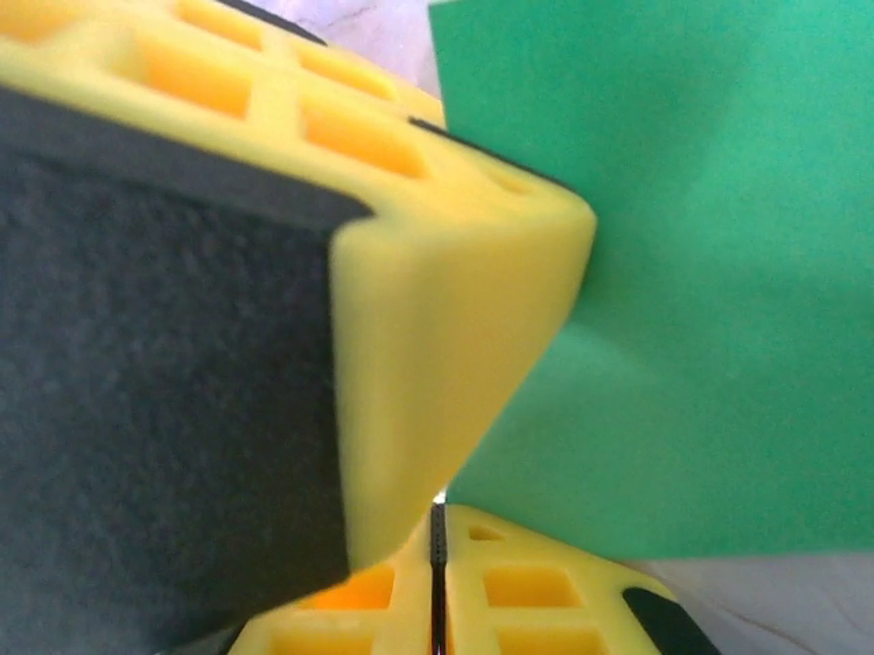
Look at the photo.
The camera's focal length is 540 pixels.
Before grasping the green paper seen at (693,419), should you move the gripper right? yes
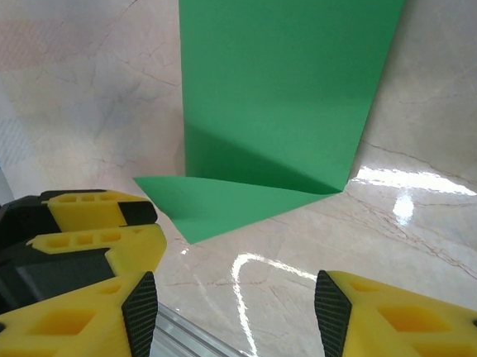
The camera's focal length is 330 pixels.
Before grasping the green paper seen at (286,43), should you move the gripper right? yes
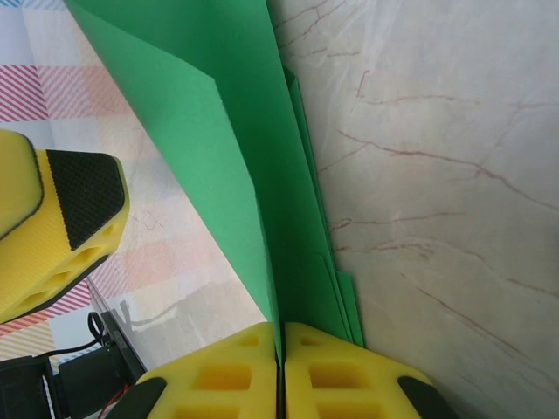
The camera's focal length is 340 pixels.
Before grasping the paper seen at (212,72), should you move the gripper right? no
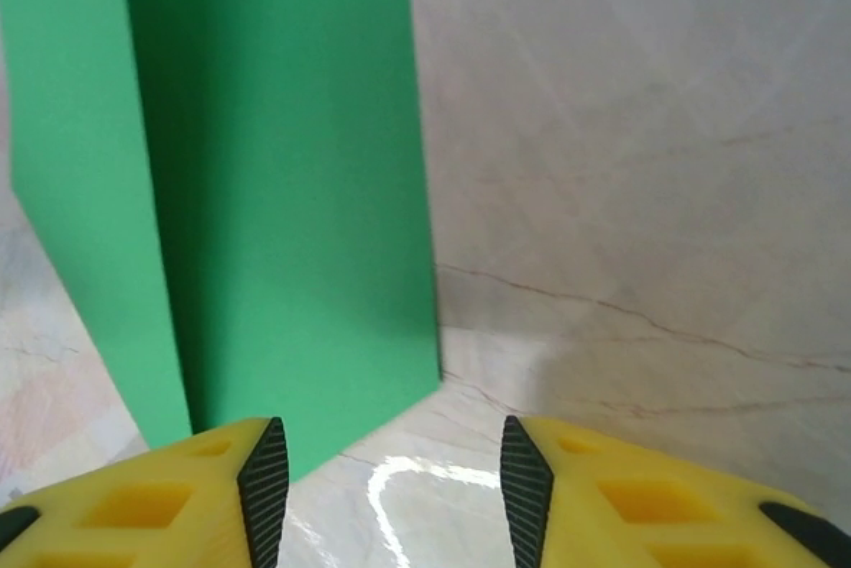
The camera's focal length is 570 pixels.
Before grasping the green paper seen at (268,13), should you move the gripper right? no
